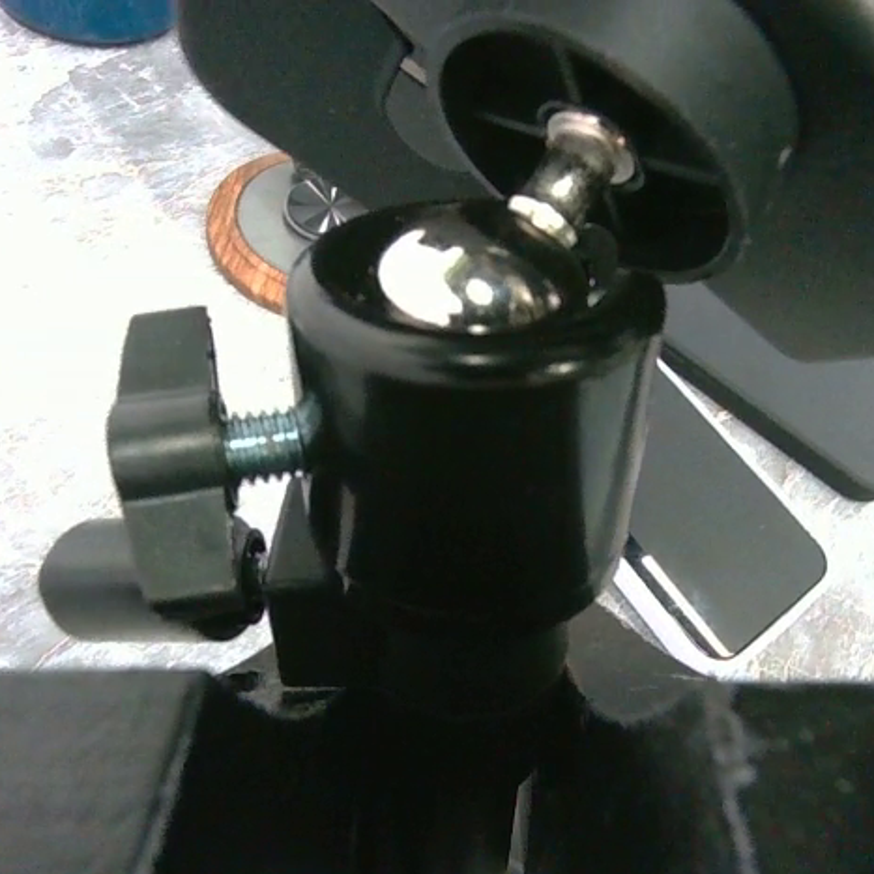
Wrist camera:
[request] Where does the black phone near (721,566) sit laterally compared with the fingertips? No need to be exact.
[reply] That's 9cm right.
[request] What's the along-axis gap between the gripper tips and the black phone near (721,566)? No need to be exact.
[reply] Roughly 5cm.
